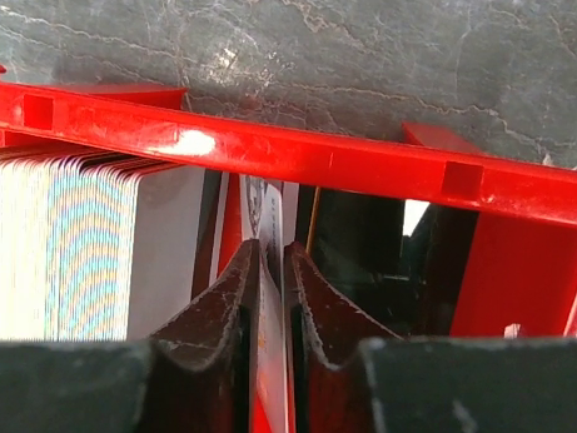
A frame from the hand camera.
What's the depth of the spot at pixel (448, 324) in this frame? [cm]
roughly 18.0 centimeters

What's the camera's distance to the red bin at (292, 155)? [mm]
roughly 95 millimeters

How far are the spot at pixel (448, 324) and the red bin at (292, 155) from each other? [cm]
roughly 11.4 centimeters

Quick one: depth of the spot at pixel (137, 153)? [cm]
roughly 10.2 centimeters

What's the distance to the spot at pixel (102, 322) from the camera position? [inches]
roughly 5.6 inches

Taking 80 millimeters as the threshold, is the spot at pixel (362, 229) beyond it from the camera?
yes

